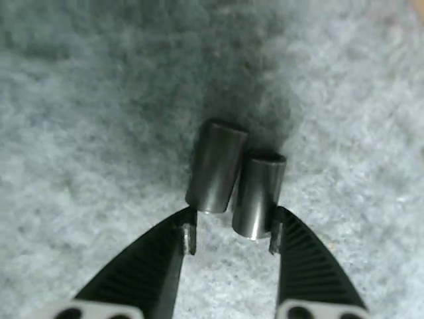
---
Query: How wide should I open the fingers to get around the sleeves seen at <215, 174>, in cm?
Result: 1.8 centimetres.
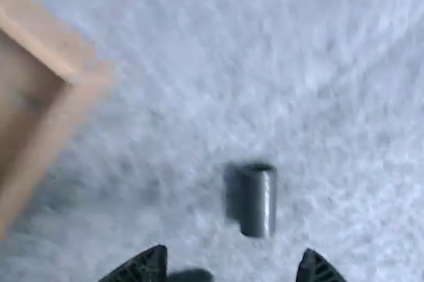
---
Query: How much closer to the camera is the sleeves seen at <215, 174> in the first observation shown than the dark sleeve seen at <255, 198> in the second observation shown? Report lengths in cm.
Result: 6.4 centimetres.
